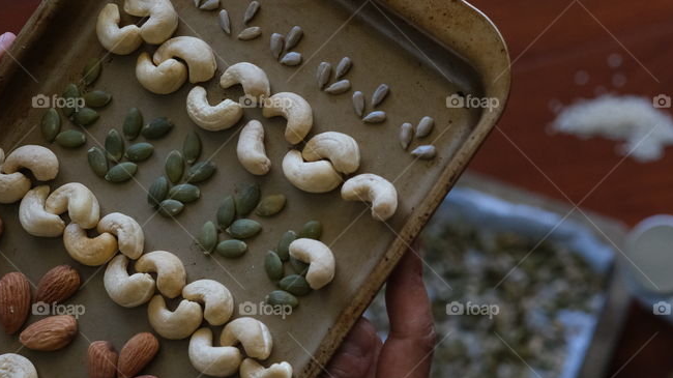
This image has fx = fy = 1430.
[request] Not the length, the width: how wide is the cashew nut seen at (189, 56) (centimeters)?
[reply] 1.7 centimeters
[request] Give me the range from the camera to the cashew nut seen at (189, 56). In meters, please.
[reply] 0.539 meters
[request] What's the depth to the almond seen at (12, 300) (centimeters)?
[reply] 53.5 centimeters
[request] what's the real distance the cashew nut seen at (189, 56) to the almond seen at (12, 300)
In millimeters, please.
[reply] 113 millimeters
